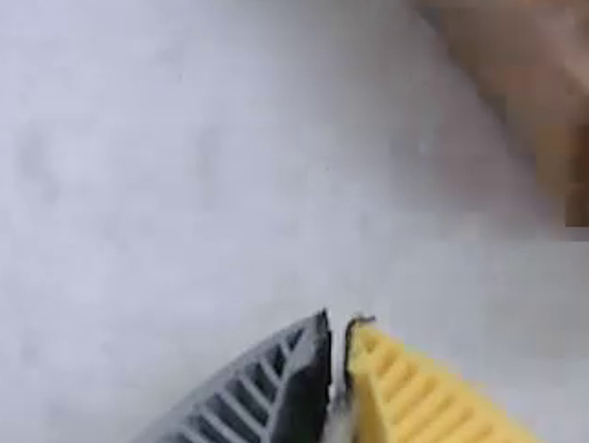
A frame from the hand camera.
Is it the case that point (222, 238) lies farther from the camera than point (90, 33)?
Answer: No
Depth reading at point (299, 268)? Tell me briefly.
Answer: Its depth is about 7.4 inches.
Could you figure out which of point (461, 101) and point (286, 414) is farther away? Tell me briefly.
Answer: I'd go with point (461, 101).
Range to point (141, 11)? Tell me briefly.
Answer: That's 9.3 inches.
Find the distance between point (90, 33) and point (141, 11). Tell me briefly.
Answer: Close to 0.6 inches.
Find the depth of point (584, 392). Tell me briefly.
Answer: I'd estimate 6.2 inches.
